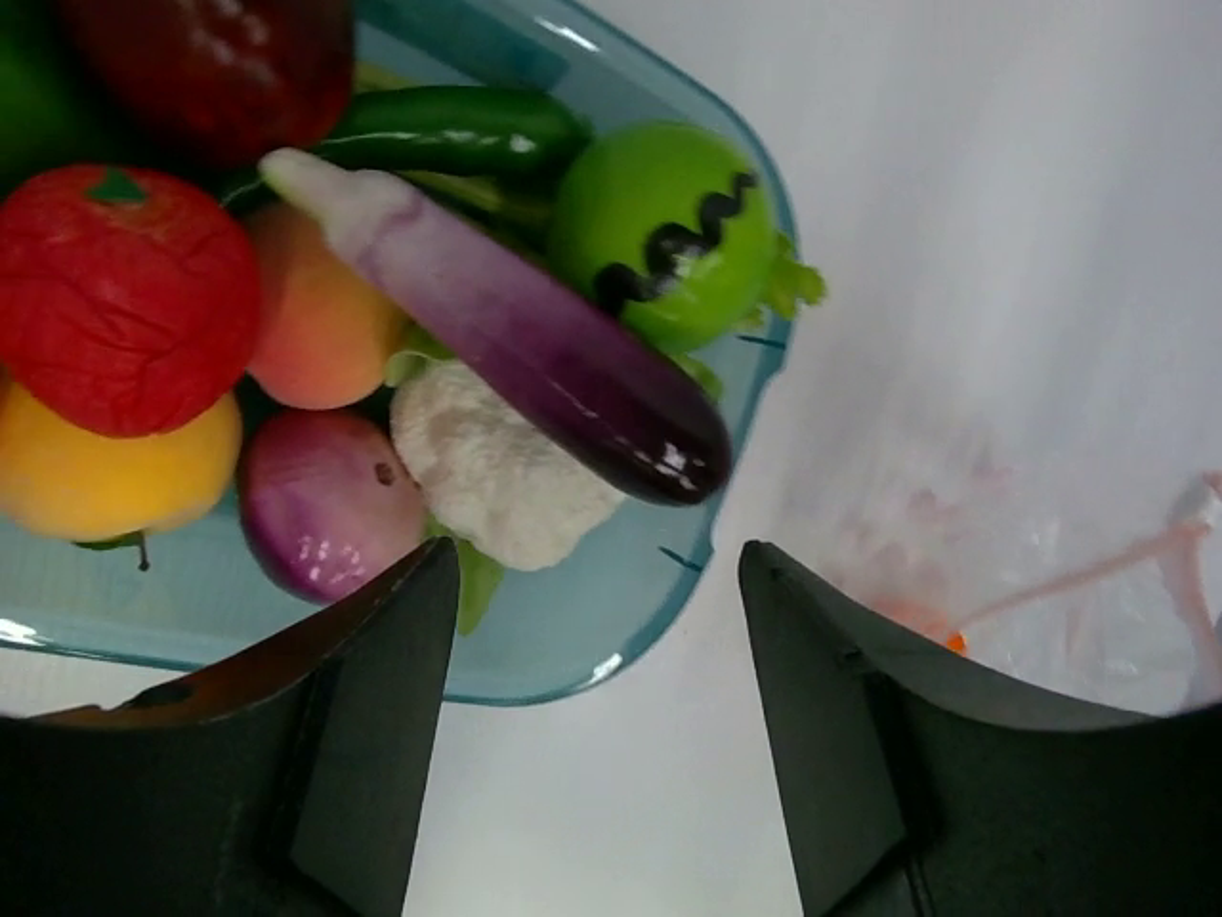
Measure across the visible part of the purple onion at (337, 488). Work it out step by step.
Real size: about 6.1 cm
Endpoints: (251, 542), (396, 453)
Apparent size = sqrt((396 - 251)^2 + (542 - 453)^2) = 170 px
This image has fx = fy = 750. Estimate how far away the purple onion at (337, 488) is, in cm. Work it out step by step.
Distance = focal length * real size / apparent size = 750 * 6.1 / 170 = 26.9 cm
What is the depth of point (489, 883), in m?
0.413
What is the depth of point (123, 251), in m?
0.176
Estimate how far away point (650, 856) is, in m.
0.458
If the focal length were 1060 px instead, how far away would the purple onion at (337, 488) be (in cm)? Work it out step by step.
Distance = focal length * real size / apparent size = 1060 * 6.1 / 170 = 38.0 cm
